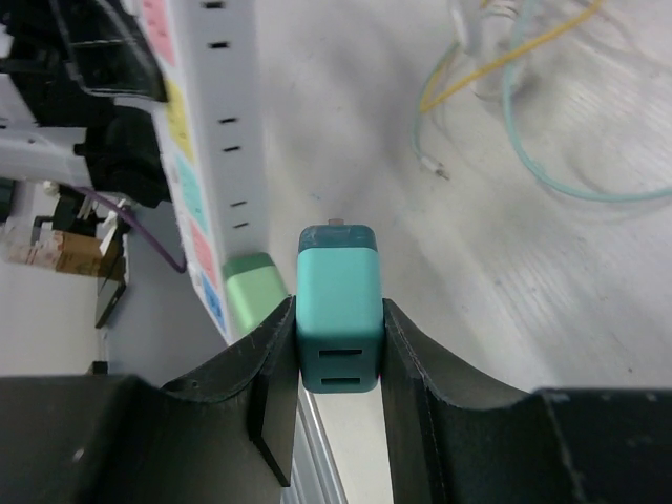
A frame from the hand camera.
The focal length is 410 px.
Check whether the distance from the camera to the teal plug at (336, 310) is below 20 cm.
Answer:
yes
What distance is the strip at (194, 137) from the camera at? Round it.
Answer:
about 17 cm
Quick sanity check: the spot at (436, 226) more than 20 cm out from the camera?
Answer:
yes
What's the depth to the spot at (406, 26)? Round it.
Answer:
about 32 cm
What distance is the spot at (623, 90) from the camera at? Round it.
Answer:
about 19 cm
